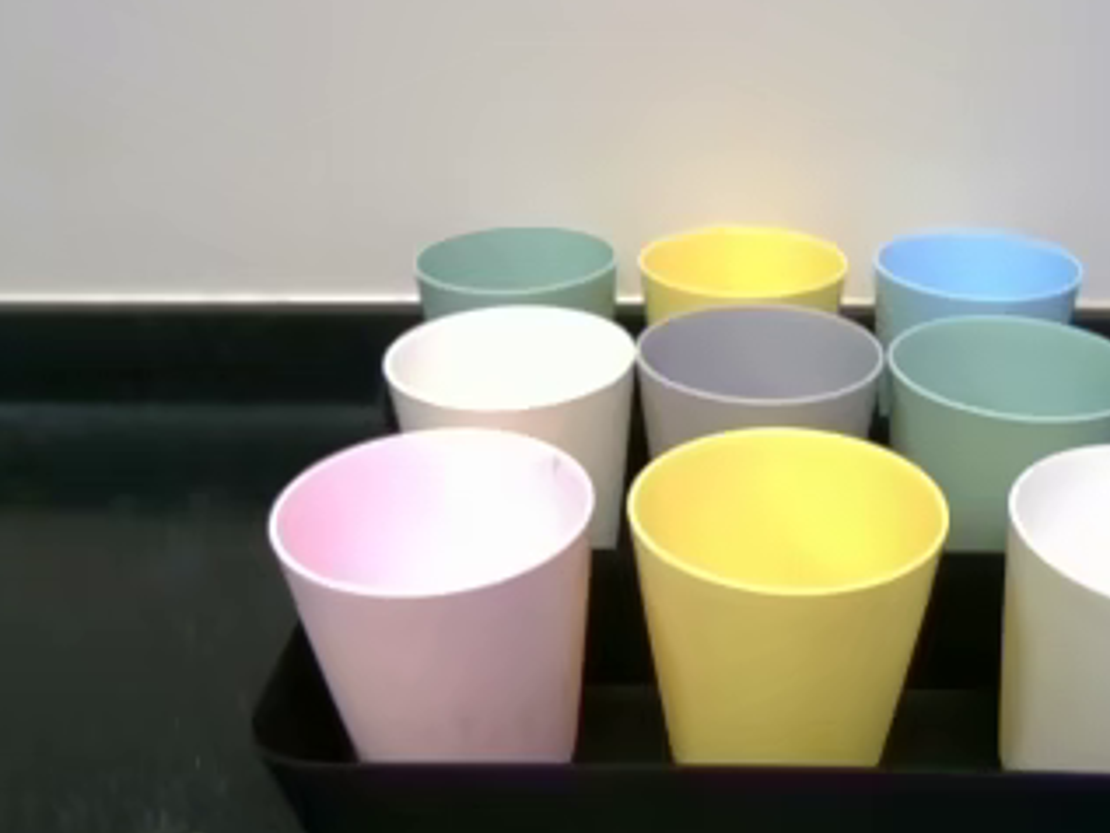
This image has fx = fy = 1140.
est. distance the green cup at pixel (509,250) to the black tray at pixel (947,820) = 273 mm
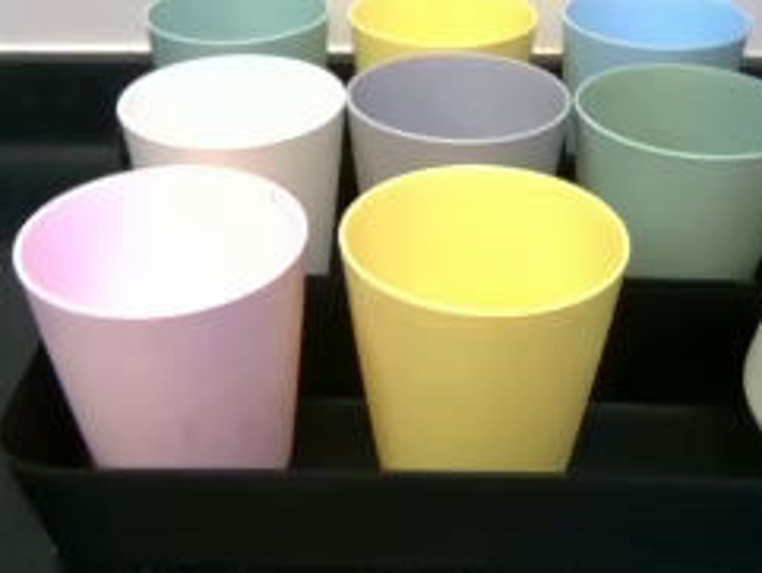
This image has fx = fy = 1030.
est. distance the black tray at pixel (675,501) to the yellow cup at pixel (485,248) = 88 mm
